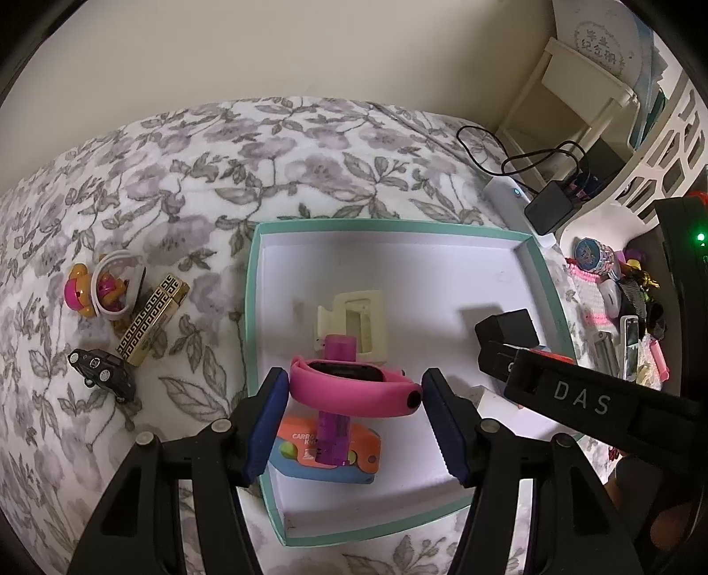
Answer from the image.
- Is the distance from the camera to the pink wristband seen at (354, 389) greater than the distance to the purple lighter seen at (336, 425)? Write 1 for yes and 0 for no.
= 0
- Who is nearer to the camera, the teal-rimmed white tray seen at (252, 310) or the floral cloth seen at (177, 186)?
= teal-rimmed white tray
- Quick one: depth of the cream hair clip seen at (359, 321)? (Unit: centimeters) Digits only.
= 18.0
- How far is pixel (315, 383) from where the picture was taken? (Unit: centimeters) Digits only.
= 11.1
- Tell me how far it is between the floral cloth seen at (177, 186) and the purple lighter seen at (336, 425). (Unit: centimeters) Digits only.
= 28.1
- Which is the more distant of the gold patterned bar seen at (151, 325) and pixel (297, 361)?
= gold patterned bar seen at (151, 325)
